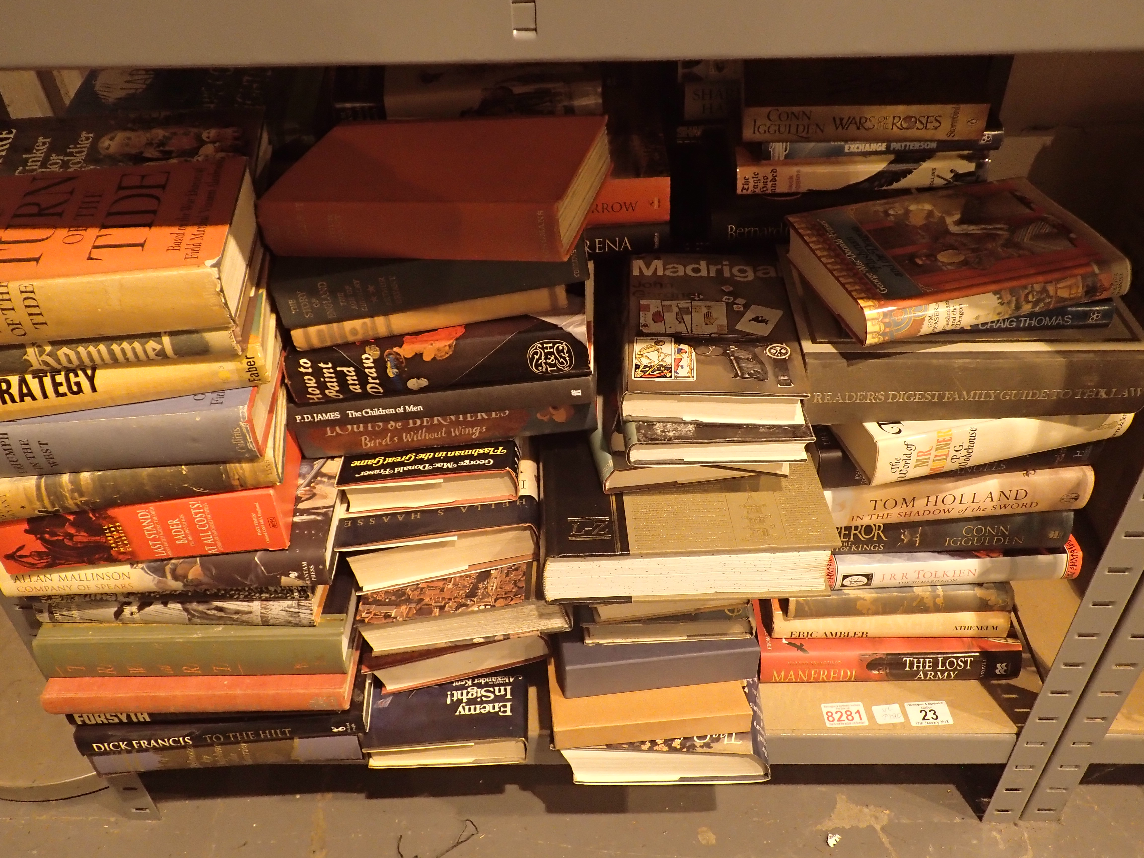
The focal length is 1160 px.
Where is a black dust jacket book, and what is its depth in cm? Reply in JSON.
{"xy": [401, 285], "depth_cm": 76.4}
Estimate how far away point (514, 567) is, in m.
0.907
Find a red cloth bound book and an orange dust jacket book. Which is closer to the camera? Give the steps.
Red cloth bound book: pixel (200, 692), depth: about 88.2 cm
Orange dust jacket book: pixel (441, 191), depth: about 74.1 cm
Compare the depths: 74.1 < 88.2
Closer to the camera: orange dust jacket book
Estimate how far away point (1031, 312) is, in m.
0.786
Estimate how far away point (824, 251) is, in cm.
80.8
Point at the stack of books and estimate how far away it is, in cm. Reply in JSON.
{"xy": [438, 399], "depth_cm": 81.9}
